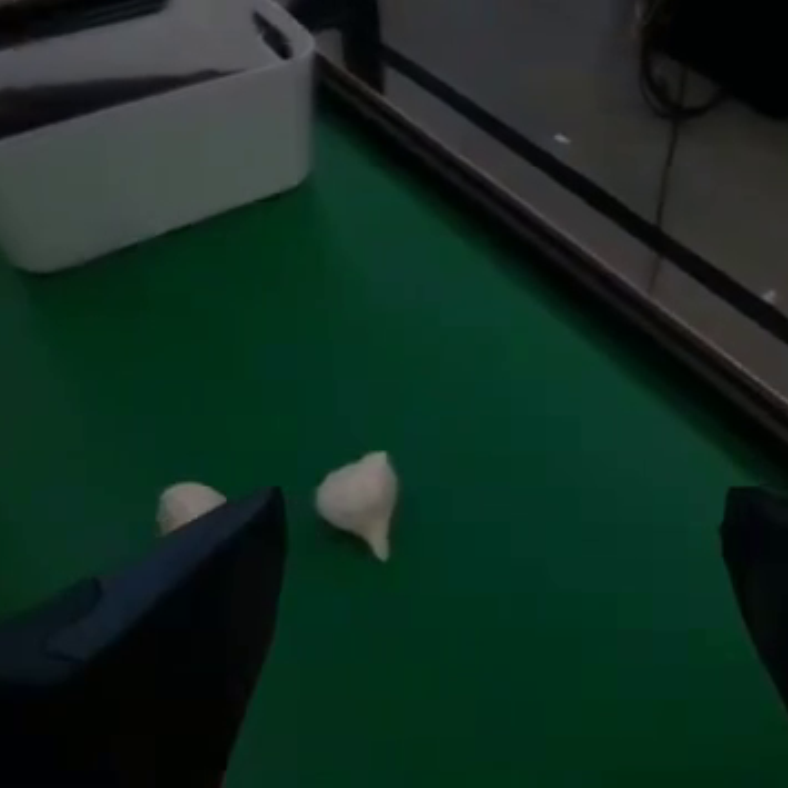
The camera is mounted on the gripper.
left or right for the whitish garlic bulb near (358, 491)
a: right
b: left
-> b
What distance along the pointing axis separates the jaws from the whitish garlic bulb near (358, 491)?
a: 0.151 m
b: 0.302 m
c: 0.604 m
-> a
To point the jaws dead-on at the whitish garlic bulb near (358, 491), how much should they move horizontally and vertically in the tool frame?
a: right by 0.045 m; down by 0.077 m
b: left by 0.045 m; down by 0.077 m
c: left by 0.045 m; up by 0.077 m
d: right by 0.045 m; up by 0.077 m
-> b
